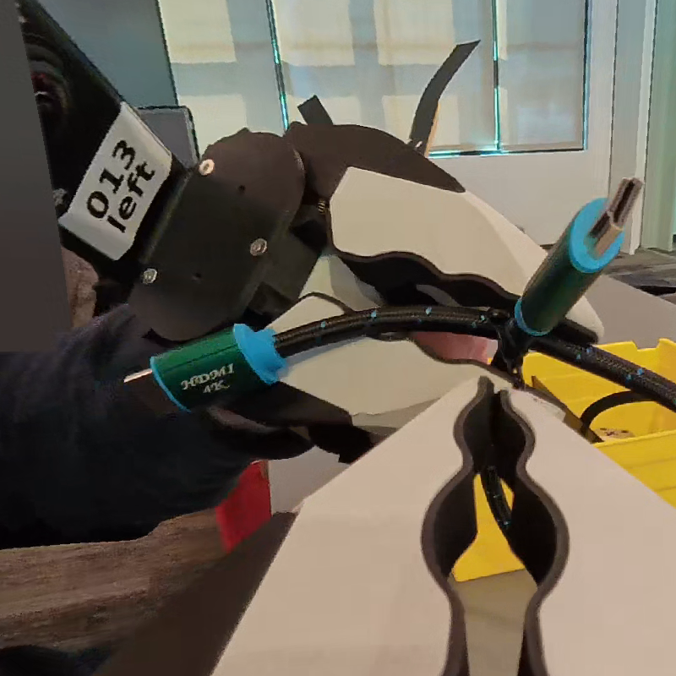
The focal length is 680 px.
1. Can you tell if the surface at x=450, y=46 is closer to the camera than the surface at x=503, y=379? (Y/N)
N
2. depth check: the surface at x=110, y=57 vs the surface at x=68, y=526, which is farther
the surface at x=110, y=57
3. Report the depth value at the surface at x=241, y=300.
0.217 m
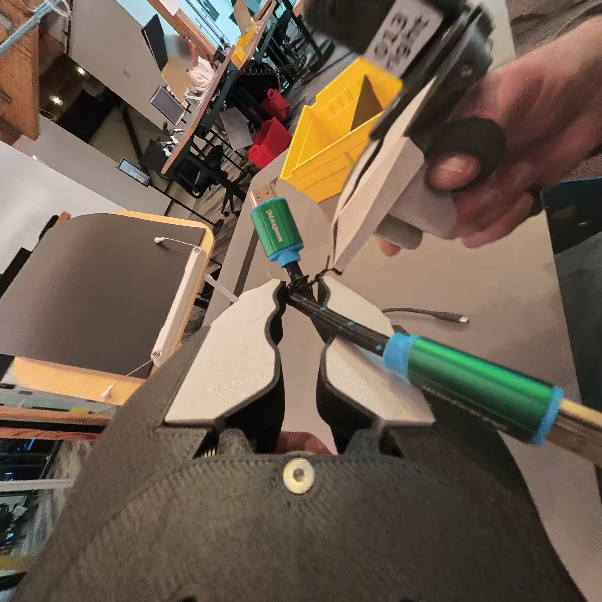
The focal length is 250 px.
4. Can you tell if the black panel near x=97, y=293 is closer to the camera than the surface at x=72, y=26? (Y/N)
Y
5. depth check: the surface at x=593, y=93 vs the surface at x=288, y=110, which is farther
the surface at x=288, y=110
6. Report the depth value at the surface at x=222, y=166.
4.479 m
